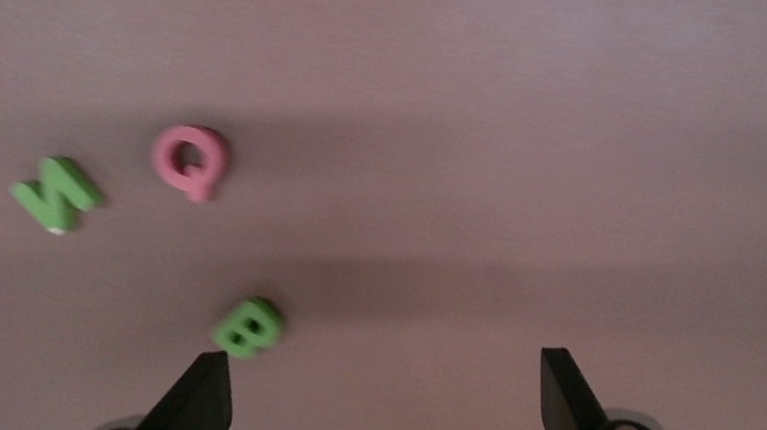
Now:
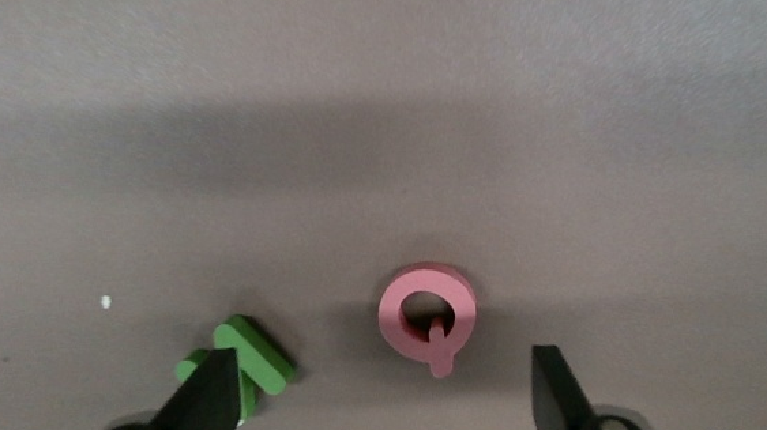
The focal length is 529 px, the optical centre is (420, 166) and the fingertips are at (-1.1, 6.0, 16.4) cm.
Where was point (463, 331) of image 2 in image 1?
[210, 169]
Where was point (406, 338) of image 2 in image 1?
[171, 171]
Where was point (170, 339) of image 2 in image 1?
[9, 167]
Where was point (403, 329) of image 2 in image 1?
[168, 166]
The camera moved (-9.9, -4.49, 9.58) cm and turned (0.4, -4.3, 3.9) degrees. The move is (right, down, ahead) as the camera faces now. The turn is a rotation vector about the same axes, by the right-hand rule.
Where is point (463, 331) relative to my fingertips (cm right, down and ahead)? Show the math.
Match in image 1: (210, 169)
Lens distortion: small
Corrected for the turn = (210, 169) rotated by (-0.4, 4.3, -3.9) degrees = (255, 185)
Parallax in x = 255 - 463 = -208 px
Pixels from centre = 255 - 420 = -165 px
Depth = (focal length × move right - pixels from centre × move ahead) / parallax = (529 × (-9.9) - (-165) × 9.58) / (-208) = (-5237.1 - (-1580.7)) / (-208) = -3656.4 / (-208) = 17.6 cm
Right of the camera = (x - centre x) × depth / focal length = (463 - 420) × 17.6 / 529 = 1.4 cm
Down from the camera = (y - centre y) × depth / focal length = (331 - 166) × 17.6 / 529 = 5.5 cm
Offset = (right, down, depth) - fingertips = (1.4, 5.5, 17.6) - (-1.1, 6.0, 16.4) = (2.5, -0.5, 1.2) cm
Would the fingertips close on that exact spot? maybe
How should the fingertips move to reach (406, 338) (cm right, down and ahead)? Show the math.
Match in image 1: (171, 171)
Lens distortion: small
Corrected for the turn = (171, 171) rotated by (-0.4, 4.3, -3.9) degrees = (219, 190)
Parallax in x = 219 - 406 = -187 px
Pixels from centre = 219 - 420 = -201 px
Depth = (focal length × move right - pixels from centre × move ahead) / parallax = (529 × (-9.9) - (-201) × 9.58) / (-187) = (-5237.1 - (-1925.58)) / (-187) = -3311.52 / (-187) = 17.7 cm
Right of the camera = (x - centre x) × depth / focal length = (406 - 420) × 17.7 / 529 = -0.5 cm
Down from the camera = (y - centre y) × depth / focal length = (338 - 166) × 17.7 / 529 = 5.8 cm
Offset = (right, down, depth) - fingertips = (-0.5, 5.8, 17.7) - (-1.1, 6.0, 16.4) = (0.6, -0.2, 1.3) cm
Would the fingertips close on that exact spot? maybe
